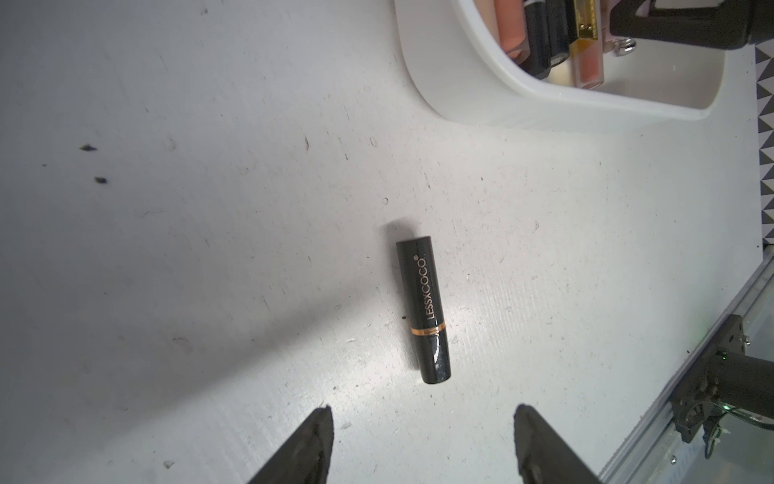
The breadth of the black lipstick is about 2.0 cm.
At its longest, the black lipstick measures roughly 7.9 cm.
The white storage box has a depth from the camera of 12.8 cm.
